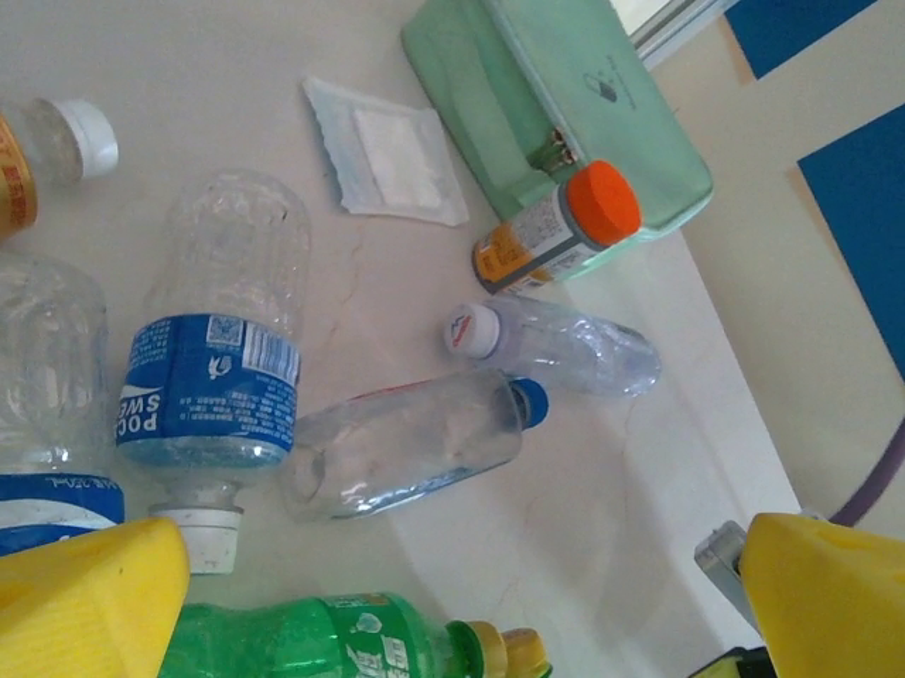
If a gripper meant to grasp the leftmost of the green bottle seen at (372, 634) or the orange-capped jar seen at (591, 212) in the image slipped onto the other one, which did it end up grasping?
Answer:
The orange-capped jar
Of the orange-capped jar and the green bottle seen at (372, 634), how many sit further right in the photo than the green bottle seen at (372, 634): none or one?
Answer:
One
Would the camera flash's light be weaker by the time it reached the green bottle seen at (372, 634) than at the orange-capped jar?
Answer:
No
